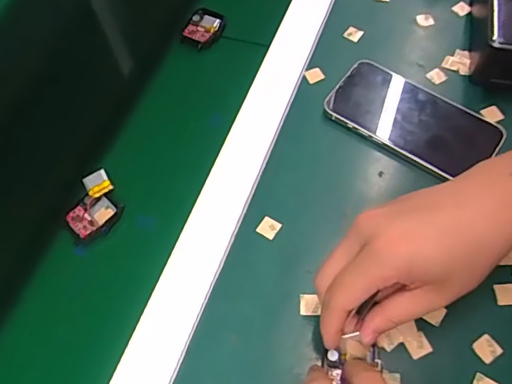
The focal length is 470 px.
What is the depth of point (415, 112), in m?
0.408
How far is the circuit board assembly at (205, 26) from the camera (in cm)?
48.0
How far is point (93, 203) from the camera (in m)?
0.383
